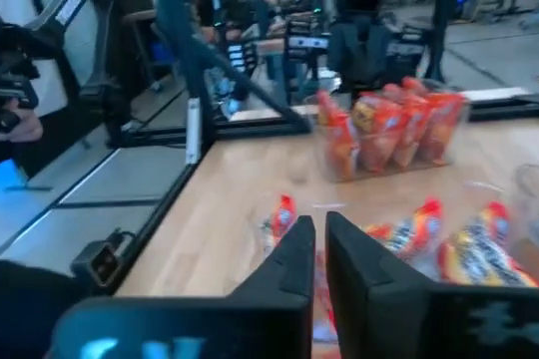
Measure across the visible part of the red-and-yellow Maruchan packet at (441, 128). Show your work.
Physical size ≈ 12.0 cm
Opposite edges: (436, 164), (447, 93)
Apparent size = √((447 - 436)² + (164 - 93)²) = 72 px
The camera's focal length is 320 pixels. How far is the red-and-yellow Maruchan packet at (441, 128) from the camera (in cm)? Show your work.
Distance from the camera = focal length · physical size / apparent size = 320 · 12.0 / 72 = 53.3 cm
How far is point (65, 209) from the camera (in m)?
2.208
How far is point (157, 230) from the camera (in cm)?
51.4
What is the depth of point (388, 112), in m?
0.521
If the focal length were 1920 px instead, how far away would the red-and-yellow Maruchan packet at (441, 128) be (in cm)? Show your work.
Distance from the camera = focal length · physical size / apparent size = 1920 · 12.0 / 72 = 320.0 cm
